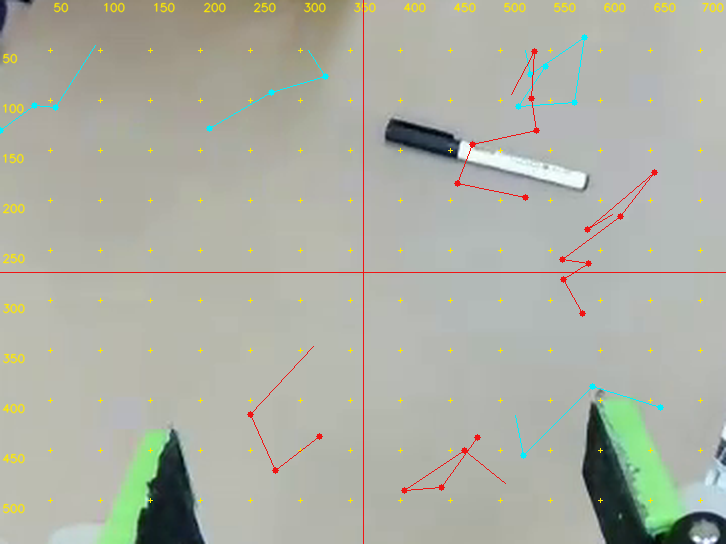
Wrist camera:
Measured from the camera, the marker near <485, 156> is forty-seven centimetres away.
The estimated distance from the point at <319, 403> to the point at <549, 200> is twenty centimetres.
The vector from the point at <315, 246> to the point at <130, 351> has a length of fifteen centimetres.
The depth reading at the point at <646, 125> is forty-seven centimetres.
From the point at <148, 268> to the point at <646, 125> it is thirty-six centimetres.
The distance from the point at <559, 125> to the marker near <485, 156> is six centimetres.
